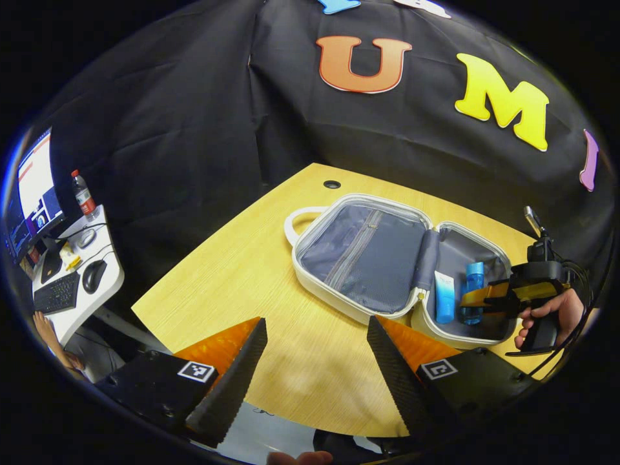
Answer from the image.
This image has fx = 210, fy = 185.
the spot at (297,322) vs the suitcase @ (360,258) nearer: the spot at (297,322)
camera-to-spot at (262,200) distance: 19 inches
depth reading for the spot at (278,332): 10 inches
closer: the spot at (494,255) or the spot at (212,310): the spot at (212,310)
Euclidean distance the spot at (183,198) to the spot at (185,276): 16 inches
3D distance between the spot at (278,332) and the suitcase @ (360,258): 7 inches
